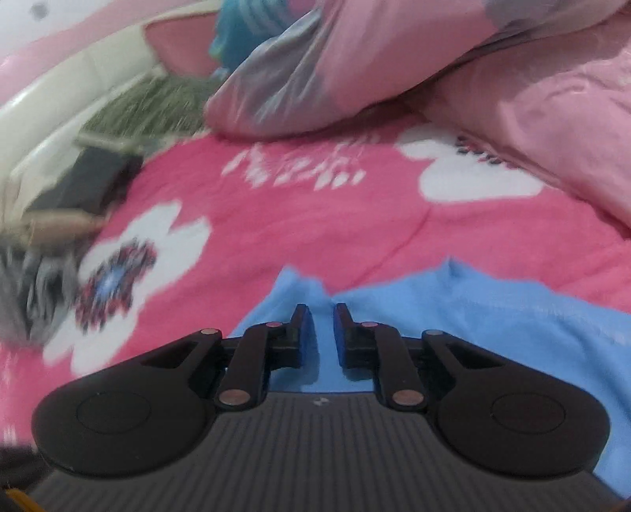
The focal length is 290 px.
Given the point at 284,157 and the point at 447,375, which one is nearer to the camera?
the point at 447,375

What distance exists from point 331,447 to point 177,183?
1.329 ft

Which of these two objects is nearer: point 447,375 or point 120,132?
point 447,375

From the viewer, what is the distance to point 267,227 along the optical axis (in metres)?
0.229

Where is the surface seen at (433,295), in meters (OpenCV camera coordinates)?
(0.051, 0.023, 0.127)

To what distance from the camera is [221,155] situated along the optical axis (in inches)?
15.42

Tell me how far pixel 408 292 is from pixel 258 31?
419mm

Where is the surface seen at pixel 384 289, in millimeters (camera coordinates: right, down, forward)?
(30, 21, 136)

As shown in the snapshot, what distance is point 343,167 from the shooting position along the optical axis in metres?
0.263

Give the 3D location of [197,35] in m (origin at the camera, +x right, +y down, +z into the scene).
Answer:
(-0.420, -0.718, 0.751)

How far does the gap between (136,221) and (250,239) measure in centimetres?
22.0

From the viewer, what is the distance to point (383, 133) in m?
0.289

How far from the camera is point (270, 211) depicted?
244mm

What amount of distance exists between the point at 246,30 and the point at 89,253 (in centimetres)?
40.6

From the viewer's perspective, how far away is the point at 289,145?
1.097ft

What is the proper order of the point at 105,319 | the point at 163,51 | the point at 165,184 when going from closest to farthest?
the point at 105,319 → the point at 165,184 → the point at 163,51

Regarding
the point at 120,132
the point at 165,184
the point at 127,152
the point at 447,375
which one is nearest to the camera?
the point at 447,375

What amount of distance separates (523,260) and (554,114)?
103 millimetres

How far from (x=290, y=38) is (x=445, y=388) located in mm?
315

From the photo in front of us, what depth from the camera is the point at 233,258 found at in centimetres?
21.4

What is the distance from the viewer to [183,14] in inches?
28.06

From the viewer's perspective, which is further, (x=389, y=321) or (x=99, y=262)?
(x=99, y=262)

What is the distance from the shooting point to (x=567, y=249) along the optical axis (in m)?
0.127
